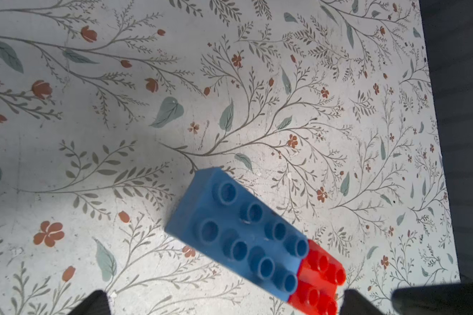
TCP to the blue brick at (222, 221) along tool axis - 0.013 m
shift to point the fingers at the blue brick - left: 0.000 m, then up: 0.027 m
